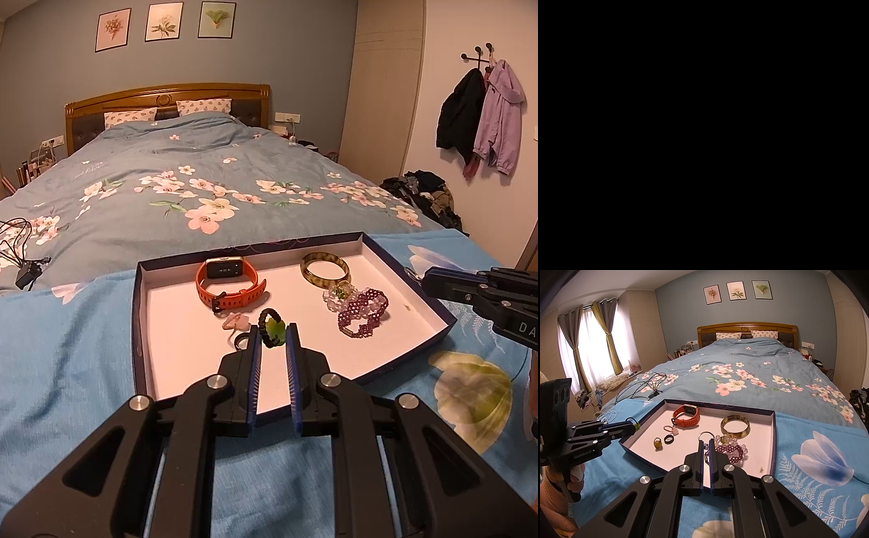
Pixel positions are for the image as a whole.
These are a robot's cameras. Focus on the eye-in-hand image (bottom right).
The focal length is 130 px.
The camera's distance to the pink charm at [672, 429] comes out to 1 foot.
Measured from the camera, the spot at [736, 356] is 3 feet away.
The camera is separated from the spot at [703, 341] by 7 feet.
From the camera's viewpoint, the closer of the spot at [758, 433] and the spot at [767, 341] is the spot at [758, 433].
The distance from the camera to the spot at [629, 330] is 6 feet.
